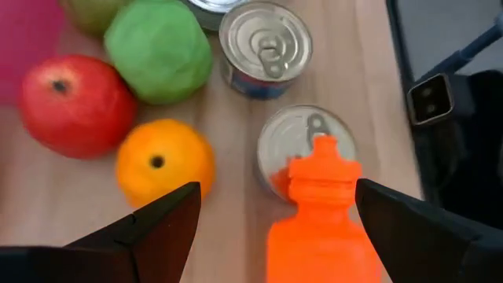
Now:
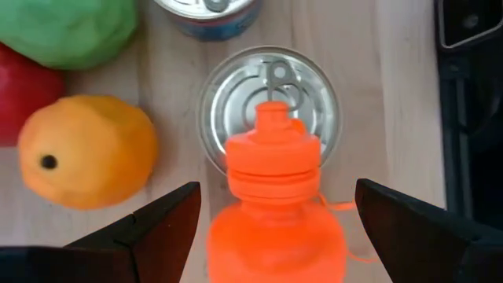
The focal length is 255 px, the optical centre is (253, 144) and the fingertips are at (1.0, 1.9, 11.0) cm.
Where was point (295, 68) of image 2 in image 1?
[328, 121]
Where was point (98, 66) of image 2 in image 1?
[170, 104]
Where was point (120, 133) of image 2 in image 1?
[205, 150]
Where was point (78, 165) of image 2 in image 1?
[180, 168]
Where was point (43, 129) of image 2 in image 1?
[154, 136]
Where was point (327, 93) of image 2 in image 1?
[350, 141]
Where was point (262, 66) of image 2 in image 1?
[304, 117]
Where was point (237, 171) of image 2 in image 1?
[301, 178]
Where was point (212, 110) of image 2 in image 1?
[268, 143]
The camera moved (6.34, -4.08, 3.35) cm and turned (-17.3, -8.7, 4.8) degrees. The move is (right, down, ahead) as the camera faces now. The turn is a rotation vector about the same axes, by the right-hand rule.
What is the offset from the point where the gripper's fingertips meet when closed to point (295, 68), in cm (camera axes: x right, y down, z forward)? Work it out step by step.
Match in image 1: (328, 121)
Lens distortion: small
Corrected for the turn = (328, 121) rotated by (17.3, 8.7, -4.8) degrees = (375, 25)
Disparity in x = 375 - 295 = 80 px
Pixels from centre = 375 - 253 = 122 px
Depth = (focal length · move right - pixels from centre · move ahead) / disparity = (255 · 6.34 - 122 · 3.35) / 80 = (1616.7 - 408.7) / 80 = 1208 / 80 = 15.1 cm
Right of the camera = (x - centre x) · depth / focal length = (295 - 253) · 15.1 / 255 = 2.5 cm
Down from the camera = (y - centre y) · depth / focal length = (68 - 144) · 15.1 / 255 = -4.5 cm
Offset = (right, down, depth) - fingertips = (2.5, -4.5, 15.1) - (1.0, 1.9, 11.0) = (1.5, -6.4, 4.1) cm
Would the fingertips close on that exact spot? no
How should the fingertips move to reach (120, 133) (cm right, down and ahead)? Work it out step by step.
Match in image 1: (205, 150)
Lens distortion: small
Corrected for the turn = (205, 150) rotated by (17.3, 8.7, -4.8) degrees = (241, 74)
Disparity in x = 241 - 120 = 121 px
Pixels from centre = 241 - 253 = -12 px
Depth = (focal length · move right - pixels from centre · move ahead) / disparity = (255 · 6.34 - (-12) · 3.35) / 121 = (1616.7 - (-40.2)) / 121 = 1656.9 / 121 = 13.7 cm
Right of the camera = (x - centre x) · depth / focal length = (120 - 253) · 13.7 / 255 = -7.1 cm
Down from the camera = (y - centre y) · depth / focal length = (133 - 144) · 13.7 / 255 = -0.6 cm
Offset = (right, down, depth) - fingertips = (-7.1, -0.6, 13.7) - (1.0, 1.9, 11.0) = (-8.1, -2.5, 2.7) cm
Would the fingertips close on that exact spot? no
